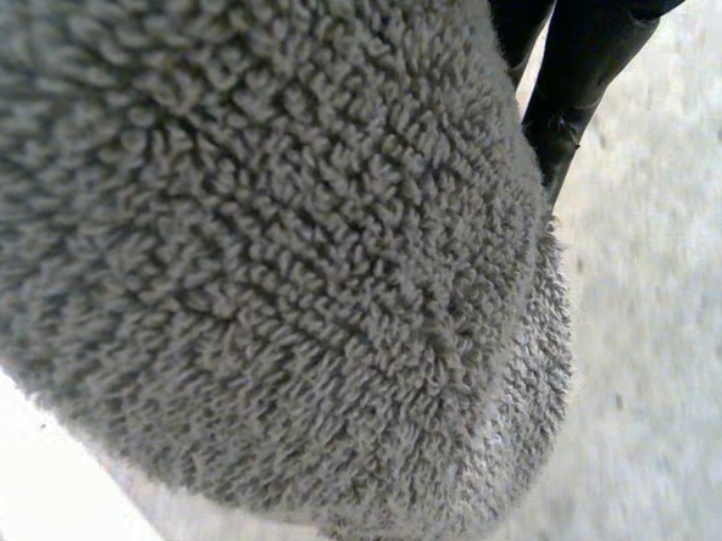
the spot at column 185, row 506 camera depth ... 443 mm
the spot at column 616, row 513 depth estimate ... 429 mm
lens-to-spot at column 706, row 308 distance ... 466 mm
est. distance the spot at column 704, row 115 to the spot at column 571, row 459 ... 388 mm
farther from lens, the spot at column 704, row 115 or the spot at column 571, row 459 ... the spot at column 704, row 115
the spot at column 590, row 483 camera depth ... 436 mm
